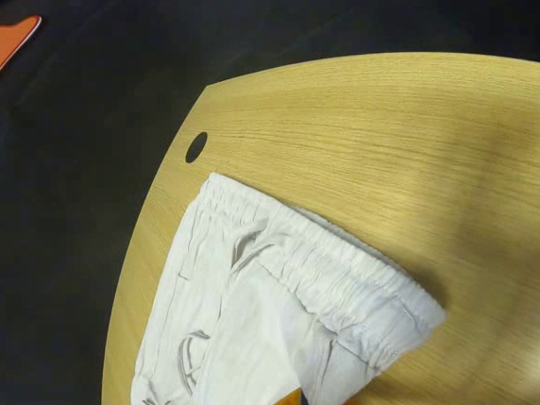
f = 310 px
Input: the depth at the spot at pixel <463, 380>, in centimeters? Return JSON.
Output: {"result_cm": 9.4}
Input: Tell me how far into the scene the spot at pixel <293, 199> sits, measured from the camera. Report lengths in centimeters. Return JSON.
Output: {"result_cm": 23.3}
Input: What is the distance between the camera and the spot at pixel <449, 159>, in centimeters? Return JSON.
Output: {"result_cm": 15.1}
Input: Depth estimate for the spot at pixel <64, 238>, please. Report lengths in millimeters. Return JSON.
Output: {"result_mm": 465}
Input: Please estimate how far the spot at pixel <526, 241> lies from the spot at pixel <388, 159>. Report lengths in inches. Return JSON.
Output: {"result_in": 4.1}
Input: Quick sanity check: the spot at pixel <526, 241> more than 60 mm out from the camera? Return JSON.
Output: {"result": true}
